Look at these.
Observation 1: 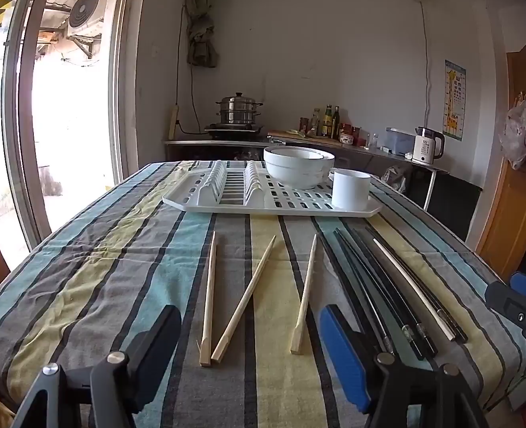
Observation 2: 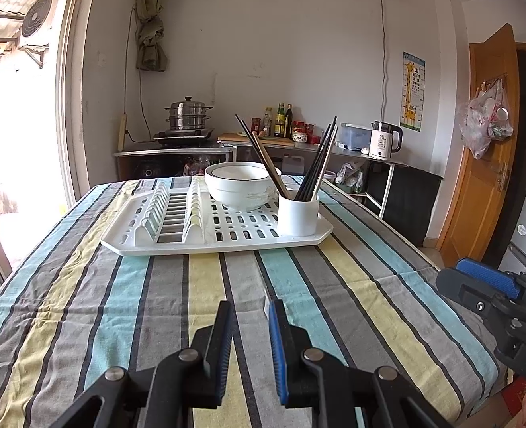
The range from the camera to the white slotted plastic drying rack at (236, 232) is 0.40 m.
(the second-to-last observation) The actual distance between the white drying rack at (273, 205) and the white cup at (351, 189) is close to 0.14 m.
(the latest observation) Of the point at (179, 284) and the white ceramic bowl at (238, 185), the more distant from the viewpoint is the white ceramic bowl at (238, 185).
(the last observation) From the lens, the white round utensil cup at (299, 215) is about 0.38 m away.
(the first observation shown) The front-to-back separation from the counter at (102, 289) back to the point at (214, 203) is 0.19 m.
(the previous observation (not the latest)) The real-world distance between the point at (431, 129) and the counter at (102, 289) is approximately 2.20 m.
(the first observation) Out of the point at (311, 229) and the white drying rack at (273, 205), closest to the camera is the point at (311, 229).
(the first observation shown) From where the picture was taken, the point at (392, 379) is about 0.06 m away.
